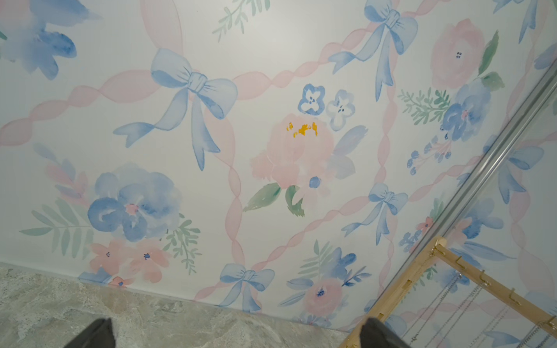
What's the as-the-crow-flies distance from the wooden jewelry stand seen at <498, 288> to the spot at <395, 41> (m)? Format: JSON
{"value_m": 0.438}
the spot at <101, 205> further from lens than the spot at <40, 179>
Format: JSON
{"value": true}
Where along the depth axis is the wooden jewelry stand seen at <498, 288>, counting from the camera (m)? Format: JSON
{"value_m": 0.448}
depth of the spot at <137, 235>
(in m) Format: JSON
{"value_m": 0.442}
